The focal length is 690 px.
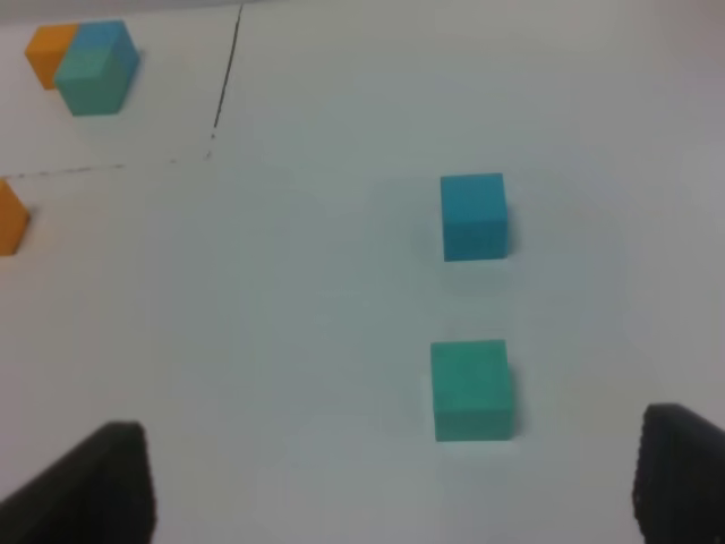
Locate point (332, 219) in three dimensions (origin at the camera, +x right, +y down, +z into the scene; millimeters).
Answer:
(-21, -34, 434)

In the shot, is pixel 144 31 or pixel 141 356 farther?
pixel 144 31

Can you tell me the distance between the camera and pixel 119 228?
1.466 feet

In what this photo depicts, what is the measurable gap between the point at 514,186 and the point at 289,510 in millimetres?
239

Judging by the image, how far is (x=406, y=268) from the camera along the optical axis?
40.5 cm

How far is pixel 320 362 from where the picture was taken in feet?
1.217

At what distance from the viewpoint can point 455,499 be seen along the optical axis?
0.319m

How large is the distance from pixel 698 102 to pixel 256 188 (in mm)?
303

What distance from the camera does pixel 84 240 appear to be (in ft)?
1.451

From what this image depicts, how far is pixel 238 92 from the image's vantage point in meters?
0.522

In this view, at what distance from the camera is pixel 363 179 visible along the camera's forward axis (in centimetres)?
45.4

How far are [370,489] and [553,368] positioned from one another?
112 mm

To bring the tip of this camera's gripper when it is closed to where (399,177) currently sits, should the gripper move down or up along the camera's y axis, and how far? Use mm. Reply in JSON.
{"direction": "up", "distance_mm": 93}

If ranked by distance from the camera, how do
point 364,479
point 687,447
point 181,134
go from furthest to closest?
point 181,134 > point 364,479 > point 687,447

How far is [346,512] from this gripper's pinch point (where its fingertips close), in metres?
0.216

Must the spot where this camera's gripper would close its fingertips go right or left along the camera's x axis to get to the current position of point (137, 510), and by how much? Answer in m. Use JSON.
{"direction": "left", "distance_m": 0.039}

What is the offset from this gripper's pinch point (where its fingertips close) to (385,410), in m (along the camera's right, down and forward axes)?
(0.008, 0.040, 0.230)

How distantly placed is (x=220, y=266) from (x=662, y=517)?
33.9 cm

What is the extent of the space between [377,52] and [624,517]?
376 millimetres

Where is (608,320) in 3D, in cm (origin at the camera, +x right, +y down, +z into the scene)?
(13.0, 2.5, 37.1)

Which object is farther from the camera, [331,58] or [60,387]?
[331,58]

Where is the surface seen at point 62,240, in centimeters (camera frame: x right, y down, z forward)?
(-19.3, -2.1, 44.4)

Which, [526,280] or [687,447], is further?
[526,280]

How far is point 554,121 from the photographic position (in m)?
0.470

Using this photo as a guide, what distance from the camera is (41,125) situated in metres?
0.519

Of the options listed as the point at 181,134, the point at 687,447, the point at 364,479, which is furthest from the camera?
the point at 181,134

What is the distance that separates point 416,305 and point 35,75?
383 millimetres
